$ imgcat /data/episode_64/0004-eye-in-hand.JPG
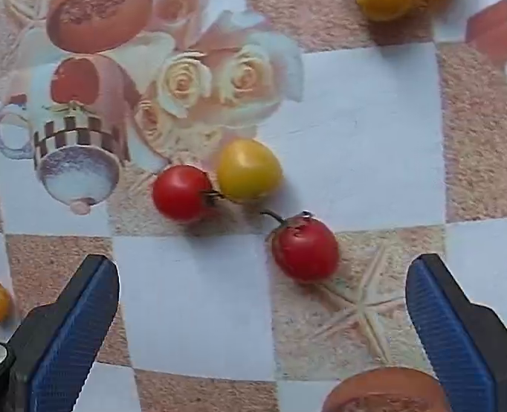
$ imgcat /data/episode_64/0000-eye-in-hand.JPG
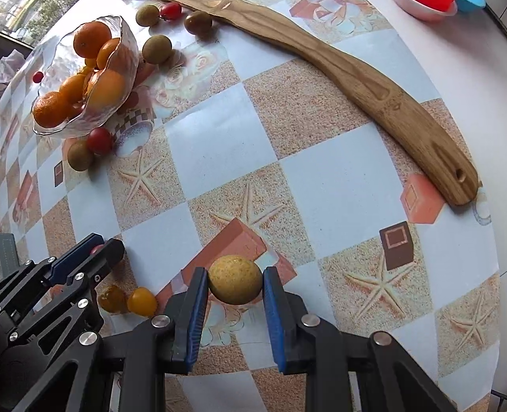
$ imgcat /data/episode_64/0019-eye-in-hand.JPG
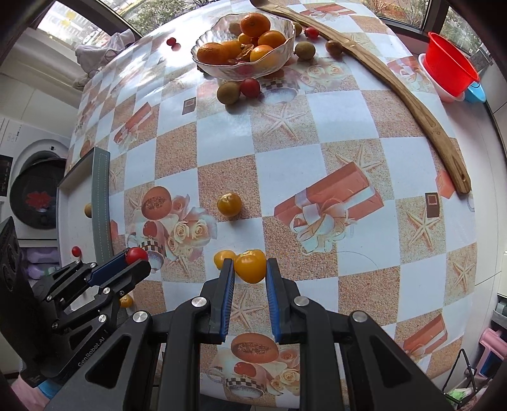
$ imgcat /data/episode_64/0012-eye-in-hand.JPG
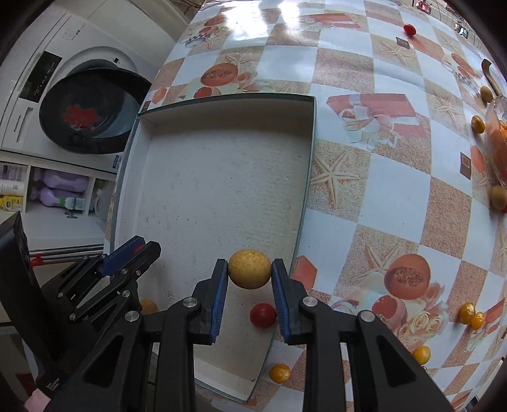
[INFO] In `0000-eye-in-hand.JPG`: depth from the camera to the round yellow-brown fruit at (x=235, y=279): 10.4 cm.
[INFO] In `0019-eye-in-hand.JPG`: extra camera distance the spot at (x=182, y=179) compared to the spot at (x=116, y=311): 10.4 cm.
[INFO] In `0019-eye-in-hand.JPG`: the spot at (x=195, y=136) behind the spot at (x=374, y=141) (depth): 5.8 cm.
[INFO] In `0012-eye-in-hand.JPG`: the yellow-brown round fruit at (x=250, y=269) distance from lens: 10.4 cm.
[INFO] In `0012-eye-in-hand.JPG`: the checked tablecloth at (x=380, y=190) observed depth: 13.6 cm.
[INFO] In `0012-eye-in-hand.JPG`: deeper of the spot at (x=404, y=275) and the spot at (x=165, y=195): The spot at (x=165, y=195).
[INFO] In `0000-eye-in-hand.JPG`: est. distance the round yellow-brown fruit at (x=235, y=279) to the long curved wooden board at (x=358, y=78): 13.6 cm.
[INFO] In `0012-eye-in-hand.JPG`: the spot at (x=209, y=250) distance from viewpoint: 18.3 cm.
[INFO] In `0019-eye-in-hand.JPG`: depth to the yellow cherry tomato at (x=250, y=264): 11.6 cm.
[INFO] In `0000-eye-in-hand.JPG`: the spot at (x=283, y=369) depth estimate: 6.4 cm.
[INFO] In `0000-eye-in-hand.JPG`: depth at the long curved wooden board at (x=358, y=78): 12.6 cm.
